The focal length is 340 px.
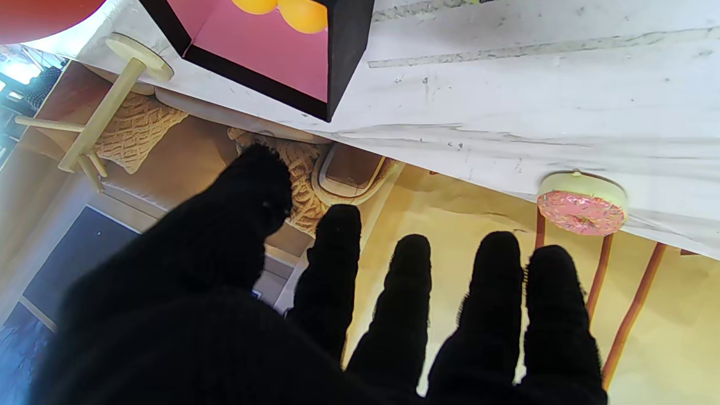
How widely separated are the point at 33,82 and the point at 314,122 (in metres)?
3.758

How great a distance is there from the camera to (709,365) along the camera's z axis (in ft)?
1.335

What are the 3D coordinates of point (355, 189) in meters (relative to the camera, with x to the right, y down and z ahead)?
(-0.008, -0.023, 0.598)

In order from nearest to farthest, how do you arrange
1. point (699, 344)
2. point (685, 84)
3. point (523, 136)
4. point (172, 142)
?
point (685, 84) → point (523, 136) → point (699, 344) → point (172, 142)

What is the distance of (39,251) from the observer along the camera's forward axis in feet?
2.348

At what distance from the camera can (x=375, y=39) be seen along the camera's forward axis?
269 millimetres

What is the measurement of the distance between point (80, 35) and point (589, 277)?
807 millimetres

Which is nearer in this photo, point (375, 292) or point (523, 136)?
point (523, 136)

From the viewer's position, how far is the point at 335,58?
190mm

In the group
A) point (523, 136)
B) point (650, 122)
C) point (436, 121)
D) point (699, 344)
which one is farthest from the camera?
point (699, 344)

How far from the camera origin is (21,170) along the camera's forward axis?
778 mm

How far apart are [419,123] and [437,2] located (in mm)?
162

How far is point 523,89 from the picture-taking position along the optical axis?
0.255 metres

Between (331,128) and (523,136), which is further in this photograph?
(331,128)

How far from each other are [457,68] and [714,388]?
0.503 meters

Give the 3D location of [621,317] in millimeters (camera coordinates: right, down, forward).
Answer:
(351, 154, 447)

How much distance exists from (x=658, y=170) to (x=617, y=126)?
0.070 meters

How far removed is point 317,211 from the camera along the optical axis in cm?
59.5

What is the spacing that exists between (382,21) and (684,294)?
52.5cm

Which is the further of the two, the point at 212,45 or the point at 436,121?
the point at 436,121

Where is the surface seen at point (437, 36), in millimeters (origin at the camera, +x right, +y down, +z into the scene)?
(56, -119, 240)

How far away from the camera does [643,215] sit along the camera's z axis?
354 millimetres

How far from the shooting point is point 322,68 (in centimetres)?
27.2
